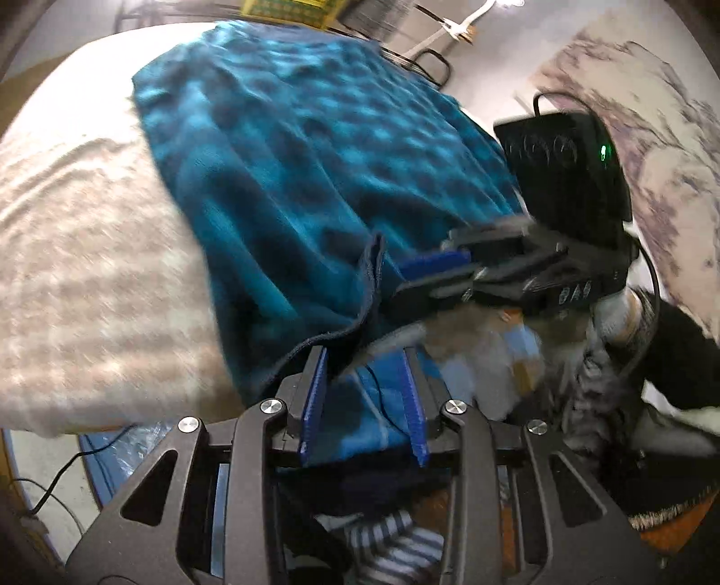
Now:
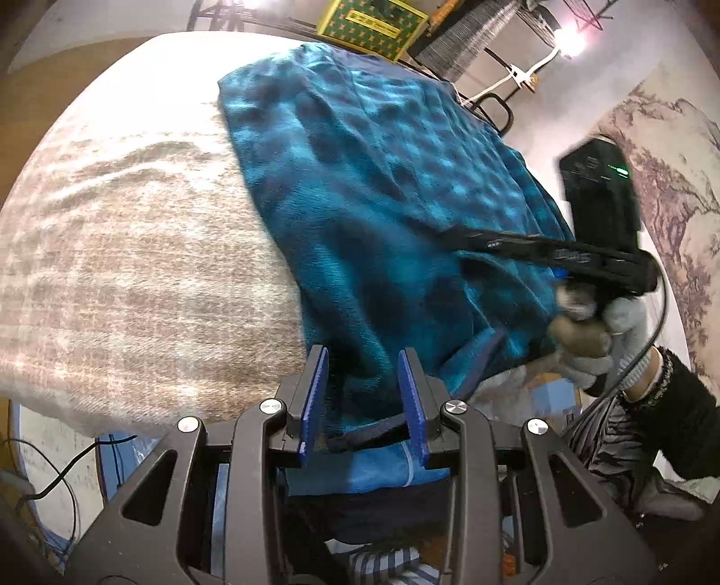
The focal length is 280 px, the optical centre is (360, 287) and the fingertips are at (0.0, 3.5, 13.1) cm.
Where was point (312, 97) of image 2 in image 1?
[217, 70]
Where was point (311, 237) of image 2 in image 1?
[210, 198]
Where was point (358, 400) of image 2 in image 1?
[269, 353]
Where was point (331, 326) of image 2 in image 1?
[234, 280]
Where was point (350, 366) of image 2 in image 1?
[253, 317]
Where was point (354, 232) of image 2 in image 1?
[247, 187]
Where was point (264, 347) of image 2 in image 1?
[177, 313]
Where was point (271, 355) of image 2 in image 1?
[184, 320]
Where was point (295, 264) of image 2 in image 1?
[197, 227]
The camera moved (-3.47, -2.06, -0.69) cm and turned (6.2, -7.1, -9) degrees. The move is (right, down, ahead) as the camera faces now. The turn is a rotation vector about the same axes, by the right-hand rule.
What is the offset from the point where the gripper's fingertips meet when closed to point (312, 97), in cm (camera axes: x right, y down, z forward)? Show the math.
Match in image 1: (217, 70)
Lens distortion: too large to triangulate
Depth by eye: about 24.6 cm
Right of the camera: about -5.1 cm
Down from the camera: about -20.4 cm
Offset = (right, down, depth) - fingertips = (-5.1, -20.4, 24.6) - (0.0, 3.5, 13.1) = (-5.1, -23.9, 11.5) cm
Would closing now pinch that exact spot? no
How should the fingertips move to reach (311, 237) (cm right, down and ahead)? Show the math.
Match in image 1: (210, 198)
Lens distortion: too large to triangulate
Depth by eye: about 18.4 cm
Right of the camera = (x - centre x) * depth / focal length = (311 - 360) * 18.4 / 280 = -3.2 cm
Down from the camera = (y - centre y) * depth / focal length = (237 - 287) * 18.4 / 280 = -3.3 cm
Offset = (right, down, depth) - fingertips = (-3.2, -3.3, 18.4) - (0.0, 3.5, 13.1) = (-3.2, -6.8, 5.3) cm
Would closing now pinch that exact spot? no
